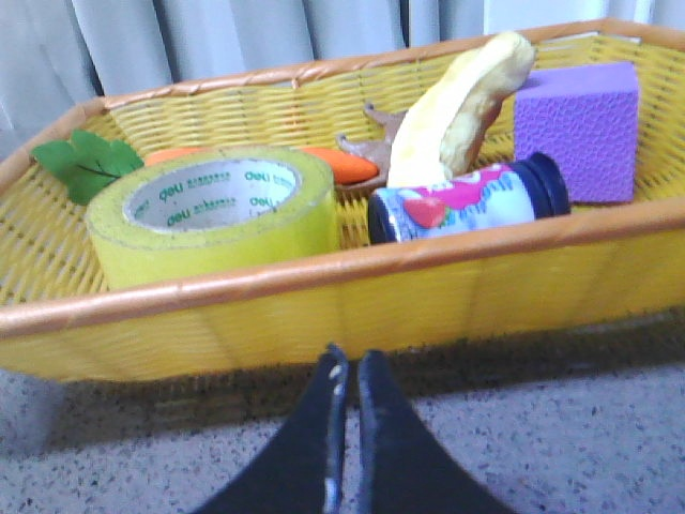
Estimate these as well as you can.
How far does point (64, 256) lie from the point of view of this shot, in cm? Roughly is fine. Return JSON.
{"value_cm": 27}
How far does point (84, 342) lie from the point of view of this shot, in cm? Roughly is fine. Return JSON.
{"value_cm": 17}
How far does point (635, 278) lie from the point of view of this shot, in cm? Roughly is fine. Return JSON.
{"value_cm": 18}
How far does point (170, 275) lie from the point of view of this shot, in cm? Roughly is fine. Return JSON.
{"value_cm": 20}
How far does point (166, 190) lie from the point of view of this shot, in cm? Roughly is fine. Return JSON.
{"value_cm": 27}
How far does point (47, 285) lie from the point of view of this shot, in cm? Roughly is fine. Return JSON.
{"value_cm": 25}
